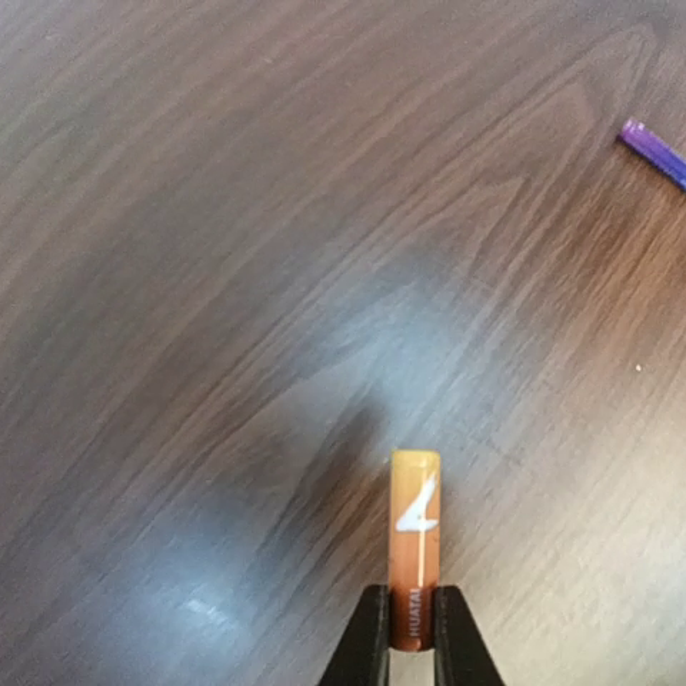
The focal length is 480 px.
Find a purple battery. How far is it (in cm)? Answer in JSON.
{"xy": [638, 136], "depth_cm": 16.7}
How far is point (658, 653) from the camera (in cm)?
13.6
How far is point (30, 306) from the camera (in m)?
0.16
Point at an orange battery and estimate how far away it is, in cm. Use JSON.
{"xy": [412, 529], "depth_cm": 9.2}
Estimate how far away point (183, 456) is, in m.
0.15
